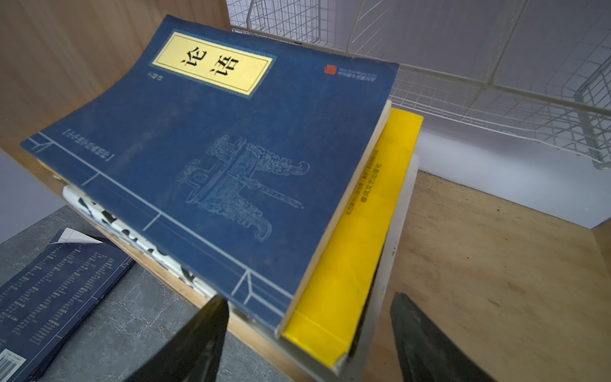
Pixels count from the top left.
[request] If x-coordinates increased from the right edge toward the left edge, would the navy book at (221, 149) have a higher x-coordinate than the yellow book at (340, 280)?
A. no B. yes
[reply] B
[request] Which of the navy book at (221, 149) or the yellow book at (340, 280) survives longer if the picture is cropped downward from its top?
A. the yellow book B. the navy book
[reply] A
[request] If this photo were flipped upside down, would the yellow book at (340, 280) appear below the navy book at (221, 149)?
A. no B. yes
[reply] A
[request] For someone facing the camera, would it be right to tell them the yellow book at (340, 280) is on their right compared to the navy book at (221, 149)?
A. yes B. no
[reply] B
